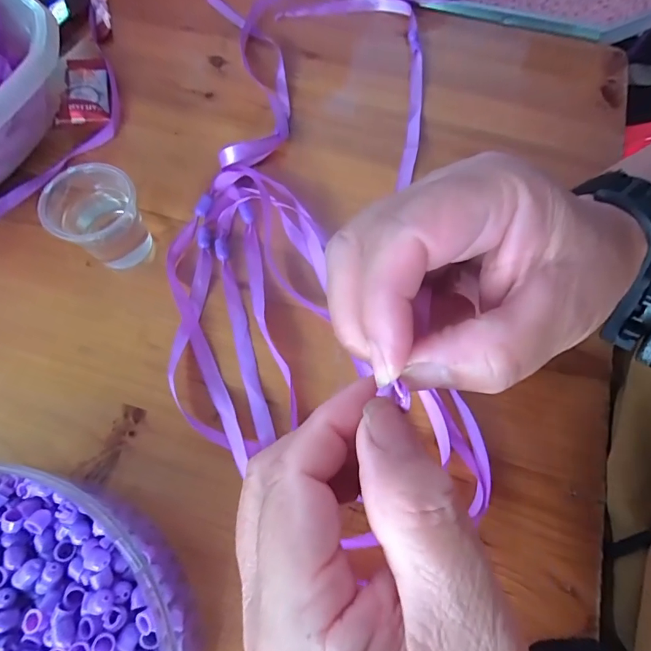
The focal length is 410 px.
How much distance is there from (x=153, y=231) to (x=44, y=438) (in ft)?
0.473

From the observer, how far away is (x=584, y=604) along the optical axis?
0.202 meters

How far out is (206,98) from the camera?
0.329 metres

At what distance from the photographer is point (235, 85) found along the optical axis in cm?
33.2

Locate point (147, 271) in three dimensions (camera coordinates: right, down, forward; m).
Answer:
(-0.117, -0.036, 0.271)

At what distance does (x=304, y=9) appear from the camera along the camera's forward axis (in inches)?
14.35

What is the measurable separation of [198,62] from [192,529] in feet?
1.148

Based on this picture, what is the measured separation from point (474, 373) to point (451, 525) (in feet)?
0.131

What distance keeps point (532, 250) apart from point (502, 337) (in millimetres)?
30

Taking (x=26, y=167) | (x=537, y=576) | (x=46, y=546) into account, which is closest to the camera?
(x=46, y=546)

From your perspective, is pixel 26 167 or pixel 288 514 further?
pixel 26 167

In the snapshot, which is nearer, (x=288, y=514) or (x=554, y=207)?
(x=288, y=514)

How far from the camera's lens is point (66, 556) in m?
0.183

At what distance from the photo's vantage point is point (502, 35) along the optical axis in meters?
0.357

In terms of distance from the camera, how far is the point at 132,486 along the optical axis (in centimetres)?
22.2

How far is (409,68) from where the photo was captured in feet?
1.109

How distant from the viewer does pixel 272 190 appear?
283 mm

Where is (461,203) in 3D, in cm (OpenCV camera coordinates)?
(3.6, -3.3, 11.0)

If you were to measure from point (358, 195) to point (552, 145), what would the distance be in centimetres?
15.4

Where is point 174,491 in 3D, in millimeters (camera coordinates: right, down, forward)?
(-81, 89, 220)

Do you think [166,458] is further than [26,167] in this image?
No

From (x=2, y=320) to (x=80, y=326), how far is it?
2.01 inches

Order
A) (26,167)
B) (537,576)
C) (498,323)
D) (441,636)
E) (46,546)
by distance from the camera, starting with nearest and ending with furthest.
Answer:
1. (441,636)
2. (498,323)
3. (46,546)
4. (537,576)
5. (26,167)
